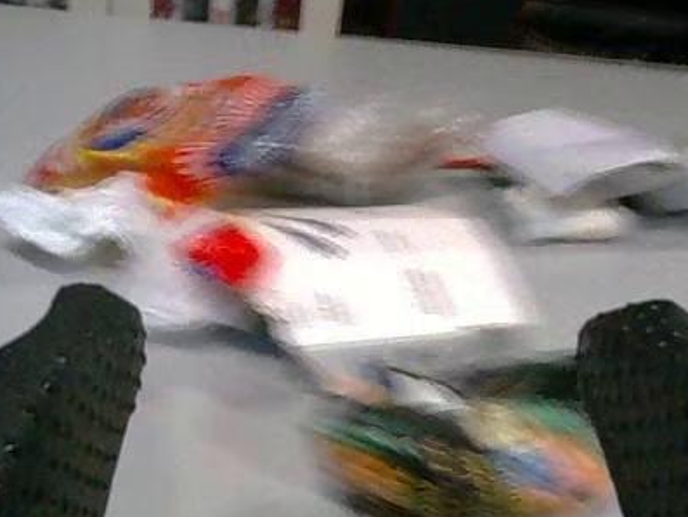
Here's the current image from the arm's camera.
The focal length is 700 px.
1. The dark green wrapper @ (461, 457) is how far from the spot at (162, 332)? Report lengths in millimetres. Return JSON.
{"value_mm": 117}
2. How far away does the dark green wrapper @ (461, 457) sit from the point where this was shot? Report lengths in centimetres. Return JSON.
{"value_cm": 17.5}
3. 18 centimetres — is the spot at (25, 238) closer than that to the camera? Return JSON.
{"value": false}
